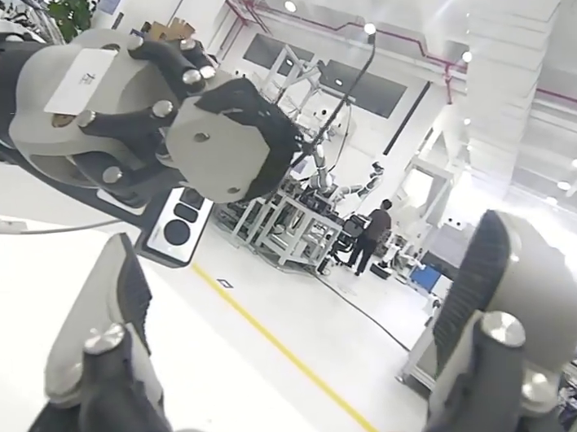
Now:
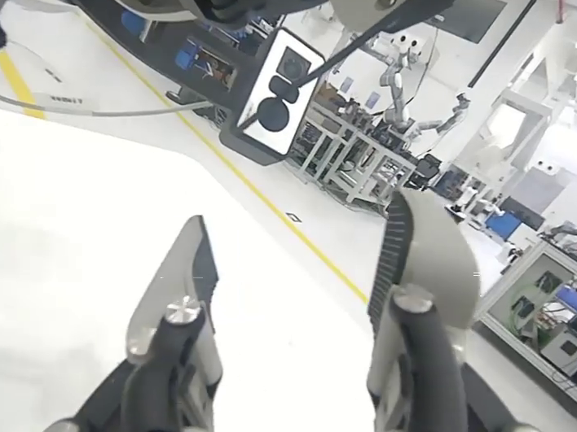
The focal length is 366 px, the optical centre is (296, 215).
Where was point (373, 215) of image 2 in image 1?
[306, 275]
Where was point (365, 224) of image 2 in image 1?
[298, 286]
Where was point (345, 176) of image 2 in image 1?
[276, 239]
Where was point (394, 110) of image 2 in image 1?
[318, 177]
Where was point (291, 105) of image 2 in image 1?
[192, 224]
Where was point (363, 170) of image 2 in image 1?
[294, 232]
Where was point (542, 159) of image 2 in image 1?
[451, 217]
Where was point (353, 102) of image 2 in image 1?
hidden
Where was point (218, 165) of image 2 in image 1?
hidden
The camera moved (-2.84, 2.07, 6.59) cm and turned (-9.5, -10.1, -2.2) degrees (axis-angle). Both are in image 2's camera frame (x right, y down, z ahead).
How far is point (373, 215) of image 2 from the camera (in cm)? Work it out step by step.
Match in image 1: (306, 275)
Lens distortion: small
With the camera's turn undone = (306, 275) rotated by (9.5, 10.1, 2.2) degrees = (370, 216)
Parallax in x = 370 - 373 = -3 px, too small to triangulate
Estimated depth ≈ 460.1 cm
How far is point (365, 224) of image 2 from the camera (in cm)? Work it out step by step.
Match in image 1: (298, 286)
Lens distortion: small
With the camera's turn undone = (298, 286) rotated by (9.5, 10.1, 2.2) degrees = (361, 226)
Parallax in x = 361 - 365 = -4 px, too small to triangulate
Estimated depth ≈ 401.1 cm
